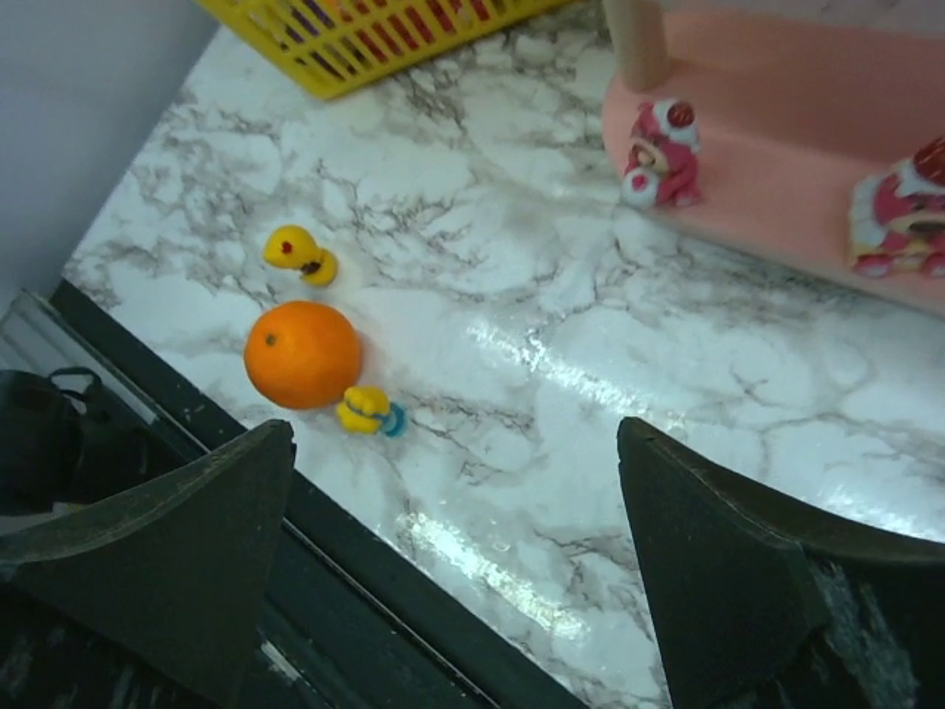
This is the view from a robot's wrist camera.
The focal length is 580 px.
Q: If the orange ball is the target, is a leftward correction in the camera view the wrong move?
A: no
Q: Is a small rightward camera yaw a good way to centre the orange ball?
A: no
